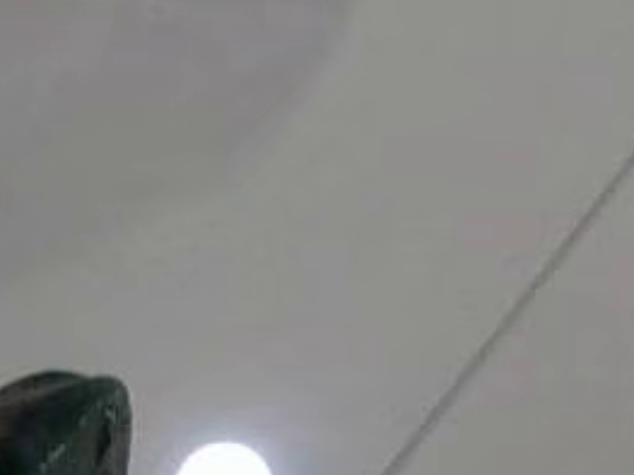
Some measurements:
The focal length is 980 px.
| point [584, 408] depth from viewpoint | 23.7 in |
| camera range to point [239, 239] | 24.8 in |
| point [582, 423] distance to camera | 23.6 in |
| point [461, 425] z-depth | 23.6 in |
| point [312, 80] camera depth | 26.0 in |
| point [420, 427] range from camera | 23.6 in |
| point [321, 208] range from camera | 25.1 in |
